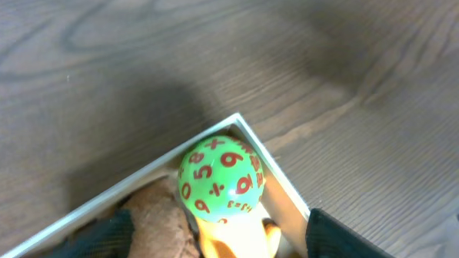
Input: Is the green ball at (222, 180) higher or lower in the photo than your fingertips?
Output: higher
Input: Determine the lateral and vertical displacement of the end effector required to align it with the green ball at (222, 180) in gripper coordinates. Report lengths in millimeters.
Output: right 6, then down 26
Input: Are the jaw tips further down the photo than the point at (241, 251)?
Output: no
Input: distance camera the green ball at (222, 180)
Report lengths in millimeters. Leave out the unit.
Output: 161
